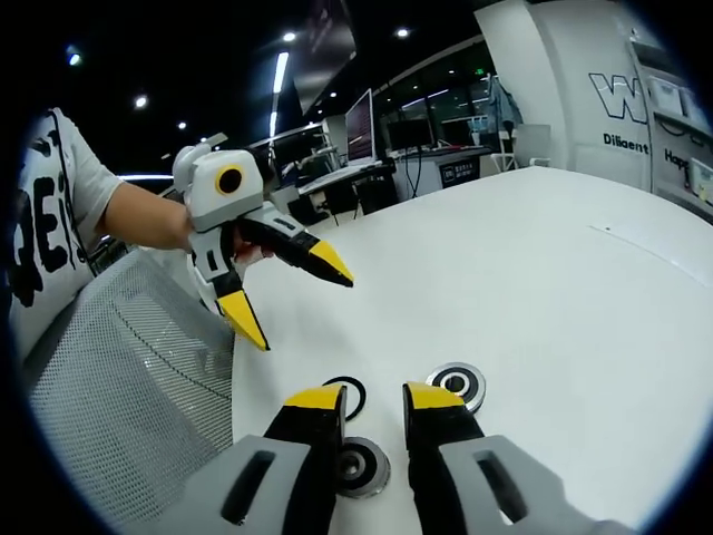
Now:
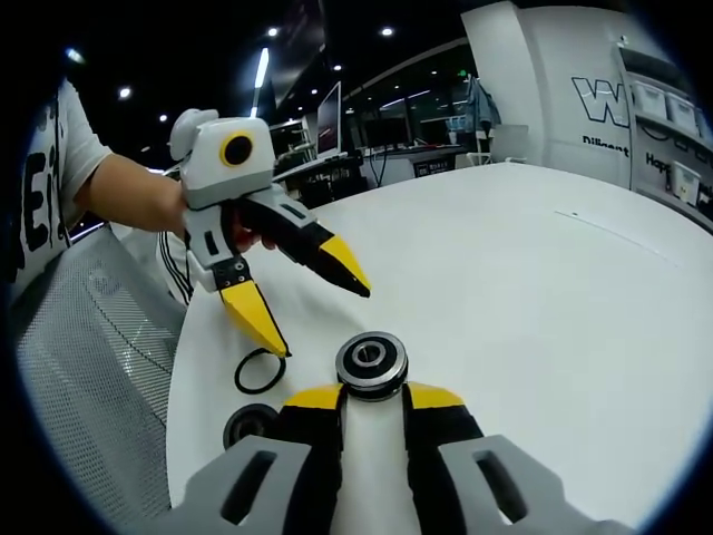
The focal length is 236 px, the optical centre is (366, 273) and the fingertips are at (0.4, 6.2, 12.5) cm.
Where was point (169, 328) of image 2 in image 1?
[204, 339]
